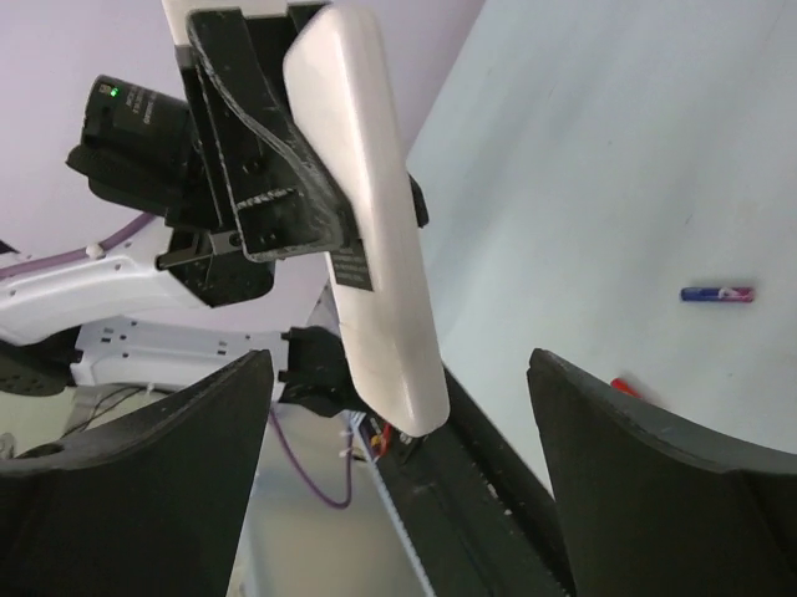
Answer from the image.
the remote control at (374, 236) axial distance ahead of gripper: 2.3 centimeters
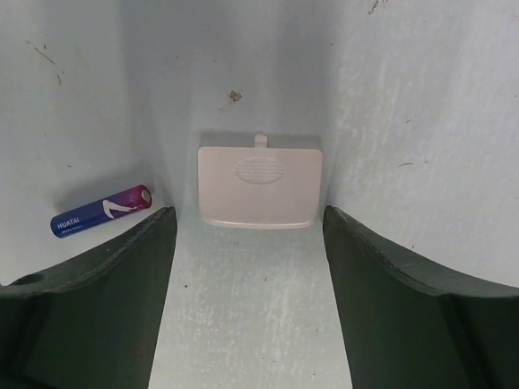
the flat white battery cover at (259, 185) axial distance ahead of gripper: 0.8 centimeters
